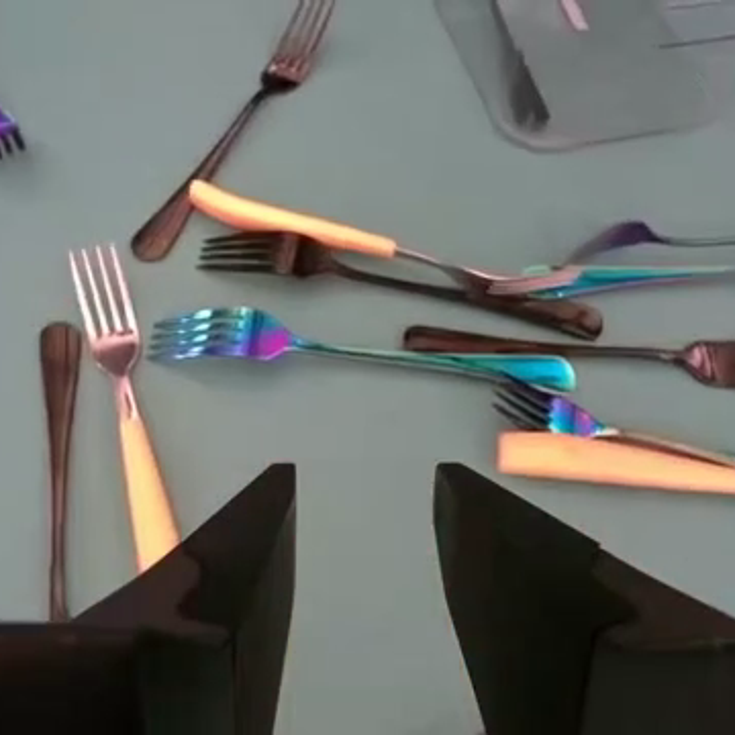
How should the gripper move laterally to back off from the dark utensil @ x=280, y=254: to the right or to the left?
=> right
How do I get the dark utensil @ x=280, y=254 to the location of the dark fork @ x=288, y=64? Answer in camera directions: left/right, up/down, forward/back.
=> 0.3 cm to the right; 12.7 cm up; 6.8 cm forward
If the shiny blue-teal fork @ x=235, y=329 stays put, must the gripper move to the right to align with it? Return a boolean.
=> false
